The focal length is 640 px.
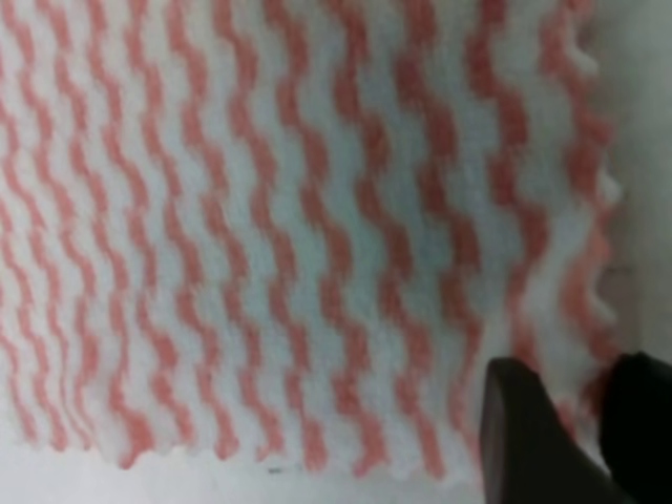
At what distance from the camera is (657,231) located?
0.387ft

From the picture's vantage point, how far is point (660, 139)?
11.2 cm

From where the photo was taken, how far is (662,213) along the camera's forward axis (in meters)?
0.117

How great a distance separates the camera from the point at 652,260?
0.120m

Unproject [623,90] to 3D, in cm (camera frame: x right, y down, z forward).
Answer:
(5.3, -3.2, 11.4)

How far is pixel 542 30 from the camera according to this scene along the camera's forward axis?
4.58 inches

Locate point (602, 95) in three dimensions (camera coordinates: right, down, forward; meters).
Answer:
(0.050, -0.032, 0.116)

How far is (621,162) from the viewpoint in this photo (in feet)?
0.383

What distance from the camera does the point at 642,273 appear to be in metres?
0.121

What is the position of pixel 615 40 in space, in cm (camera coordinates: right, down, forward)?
(5.1, -4.0, 11.3)

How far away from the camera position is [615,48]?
11.3 cm

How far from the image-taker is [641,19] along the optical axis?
111 millimetres
